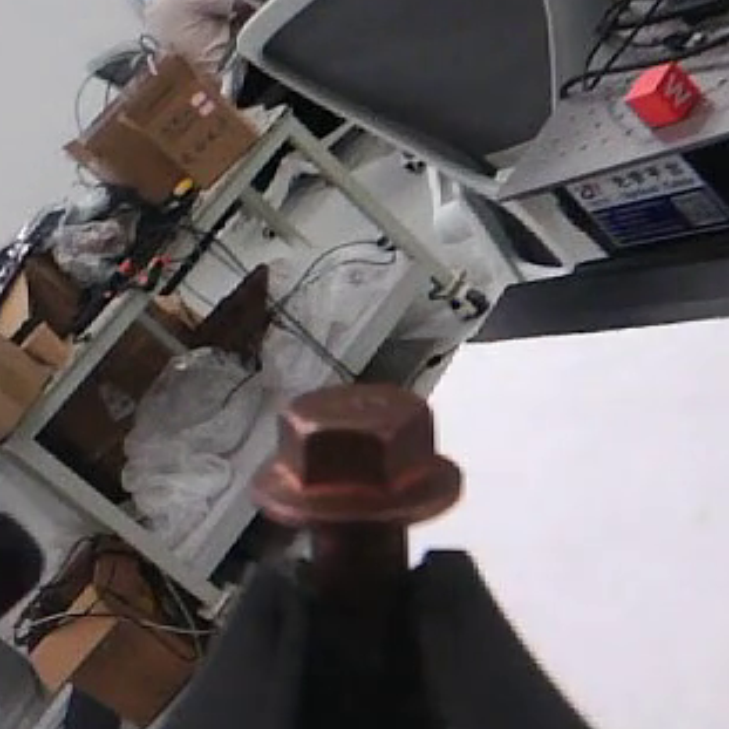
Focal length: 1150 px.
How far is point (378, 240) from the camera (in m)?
3.452
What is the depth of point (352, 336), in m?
3.184
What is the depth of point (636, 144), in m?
0.843
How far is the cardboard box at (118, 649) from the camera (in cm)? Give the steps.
Real span: about 19.6 cm
Edges: (92, 696), (138, 617)
Span in pixels = sqrt((138 - 92)^2 + (696 - 617)^2) = 91 px
Distance = focal length * real span / span in pixels = 1150 * 19.6 / 91 = 247.7 cm
